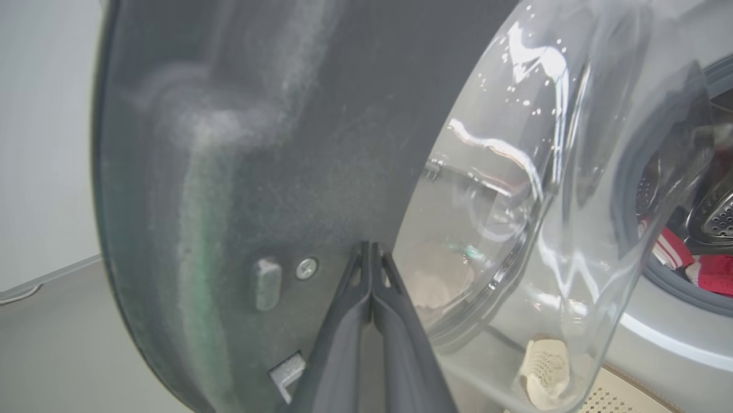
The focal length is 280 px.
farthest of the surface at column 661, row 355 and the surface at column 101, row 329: the surface at column 101, row 329
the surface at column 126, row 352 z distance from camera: 53.7 centimeters
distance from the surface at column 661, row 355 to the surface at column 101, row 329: 104.2 centimeters
